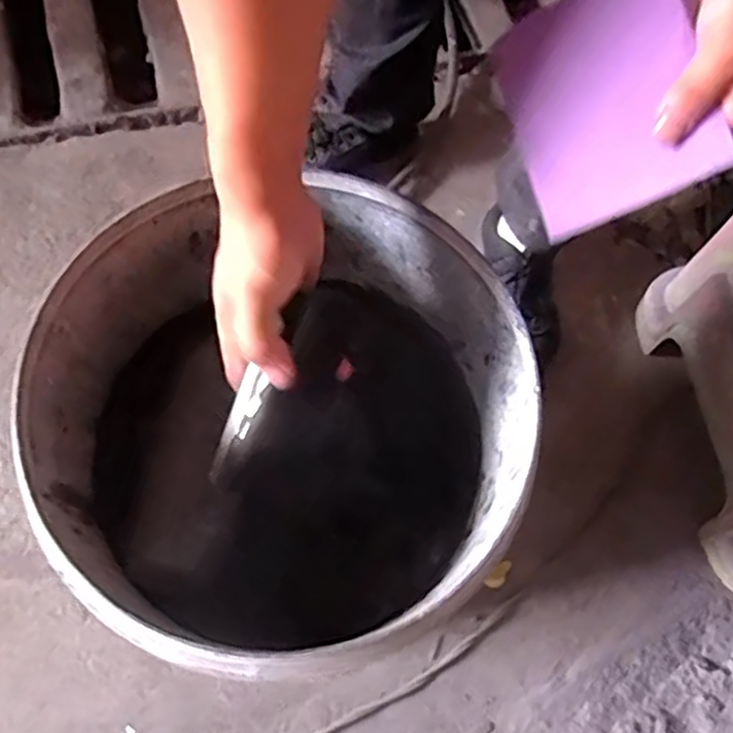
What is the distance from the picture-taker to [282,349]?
1.320ft

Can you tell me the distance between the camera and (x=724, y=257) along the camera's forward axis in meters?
0.707

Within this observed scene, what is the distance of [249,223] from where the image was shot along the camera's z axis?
0.389 metres

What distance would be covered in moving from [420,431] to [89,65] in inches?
31.56

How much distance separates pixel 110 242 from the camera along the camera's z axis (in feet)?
1.480

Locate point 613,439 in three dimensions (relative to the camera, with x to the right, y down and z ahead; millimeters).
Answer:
(286, 84, 820)

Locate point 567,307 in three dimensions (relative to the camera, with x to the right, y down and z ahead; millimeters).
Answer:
(250, -73, 877)

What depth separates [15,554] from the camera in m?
0.720

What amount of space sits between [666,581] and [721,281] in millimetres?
316

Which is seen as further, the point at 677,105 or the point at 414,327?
the point at 414,327

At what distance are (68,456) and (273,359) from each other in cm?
17.1

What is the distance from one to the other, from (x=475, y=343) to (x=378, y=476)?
0.463 ft

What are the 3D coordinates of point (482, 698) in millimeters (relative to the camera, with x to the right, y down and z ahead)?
(112, 321, 698)

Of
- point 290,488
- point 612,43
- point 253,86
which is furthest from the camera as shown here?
point 290,488

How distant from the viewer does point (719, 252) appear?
2.353 ft

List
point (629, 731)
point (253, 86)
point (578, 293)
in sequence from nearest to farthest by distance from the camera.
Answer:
point (253, 86), point (629, 731), point (578, 293)

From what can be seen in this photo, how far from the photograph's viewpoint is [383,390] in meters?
0.595

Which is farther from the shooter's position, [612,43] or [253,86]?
[612,43]

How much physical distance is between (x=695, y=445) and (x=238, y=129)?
67.6 cm

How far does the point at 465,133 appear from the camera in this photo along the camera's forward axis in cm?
99.1

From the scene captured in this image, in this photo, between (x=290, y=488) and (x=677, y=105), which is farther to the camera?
(x=290, y=488)

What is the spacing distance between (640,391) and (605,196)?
497 mm

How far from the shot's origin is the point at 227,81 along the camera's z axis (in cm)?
36.3
